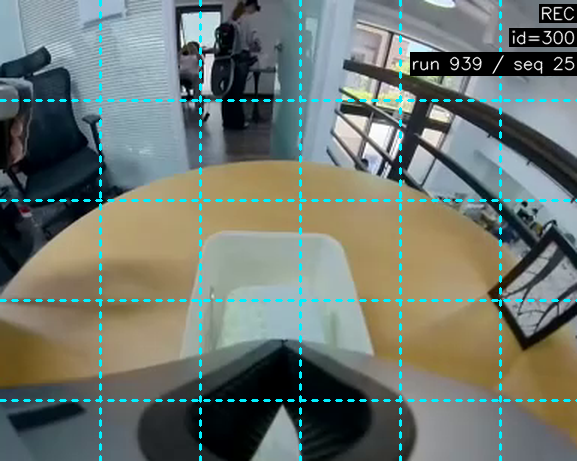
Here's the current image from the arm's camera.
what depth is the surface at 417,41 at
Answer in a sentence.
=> In camera coordinates, the surface at 417,41 has a depth of 124.7 in.
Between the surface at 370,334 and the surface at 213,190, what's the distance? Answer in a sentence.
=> In the real scene, the surface at 370,334 and the surface at 213,190 are separated by 13.2 in, point to point.
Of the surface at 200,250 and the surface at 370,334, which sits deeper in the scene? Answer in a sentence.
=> When the surface at 200,250 and the surface at 370,334 are compared by camera distance, the farther is the surface at 200,250.
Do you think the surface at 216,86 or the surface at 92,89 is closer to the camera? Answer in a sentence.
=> The surface at 216,86 and the surface at 92,89 differ in depth, and the closer of them is the surface at 92,89.
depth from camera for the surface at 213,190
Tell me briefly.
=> The surface at 213,190 sits 15.4 in from the camera.
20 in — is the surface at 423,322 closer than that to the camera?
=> Yes.
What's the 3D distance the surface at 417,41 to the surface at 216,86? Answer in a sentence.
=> From the surface at 417,41 to the surface at 216,86 it is 152.9 in.
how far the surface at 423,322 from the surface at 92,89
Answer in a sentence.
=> The 3D distance between the surface at 423,322 and the surface at 92,89 comes to 72.7 in.
